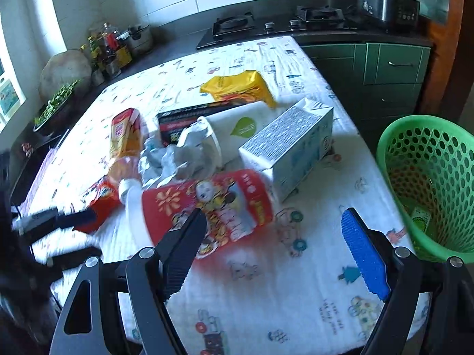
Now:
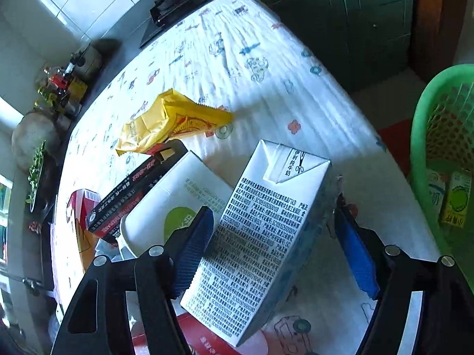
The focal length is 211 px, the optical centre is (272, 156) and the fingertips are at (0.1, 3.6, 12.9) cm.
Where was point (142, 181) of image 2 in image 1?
[215, 108]
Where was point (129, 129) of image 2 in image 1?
[217, 80]
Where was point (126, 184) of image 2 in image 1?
[203, 106]
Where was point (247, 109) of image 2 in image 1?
[286, 104]
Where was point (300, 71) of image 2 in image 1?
[322, 94]
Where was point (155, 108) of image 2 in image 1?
[241, 75]
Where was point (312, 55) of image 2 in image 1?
[331, 90]
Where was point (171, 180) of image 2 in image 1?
[246, 106]
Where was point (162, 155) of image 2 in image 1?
[232, 102]
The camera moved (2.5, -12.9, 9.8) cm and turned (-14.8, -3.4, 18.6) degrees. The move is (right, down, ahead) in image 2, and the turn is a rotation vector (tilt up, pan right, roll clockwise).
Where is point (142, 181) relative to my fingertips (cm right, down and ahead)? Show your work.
Match in image 1: (215, 108)
Lens distortion: large, but it has little effect on this depth
Without the rotation = (215, 108) rotated by (14.8, 3.4, -18.6) degrees = (202, 69)
Shift in y = 69 - 181 = -112 px
Pixels from centre = 69 - 156 = -87 px
Depth = (focal length * move down - pixels from centre * move ahead) / shift = (211 * (-12.9) - (-87) * 9.8) / (-112) = (-2721.9 - (-852.6)) / (-112) = -1869.3 / (-112) = 16.7 cm
Right of the camera: about -12.0 cm
Down from the camera: about 2.4 cm
Offset = (right, down, depth) - fingertips = (-12.0, 2.4, 16.7) - (0.1, 3.6, 12.9) = (-12.1, -1.2, 3.8) cm
Between the fingers? no
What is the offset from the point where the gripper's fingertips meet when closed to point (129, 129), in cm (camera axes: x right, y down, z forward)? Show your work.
Match in image 1: (217, 80)
Lens distortion: large, but it has little effect on this depth
Without the rotation = (217, 80) rotated by (14.8, 3.4, -18.6) degrees = (191, 37)
Shift in y = 37 - 129 = -92 px
Pixels from centre = 37 - 156 = -119 px
Depth = (focal length * move down - pixels from centre * move ahead) / shift = (211 * (-12.9) - (-119) * 9.8) / (-92) = (-2721.9 - (-1166.2)) / (-92) = -1555.7 / (-92) = 16.9 cm
Right of the camera: about -13.9 cm
Down from the camera: about -2.6 cm
Offset = (right, down, depth) - fingertips = (-13.9, -2.6, 16.9) - (0.1, 3.6, 12.9) = (-14.0, -6.2, 4.0) cm
Between the fingers? no
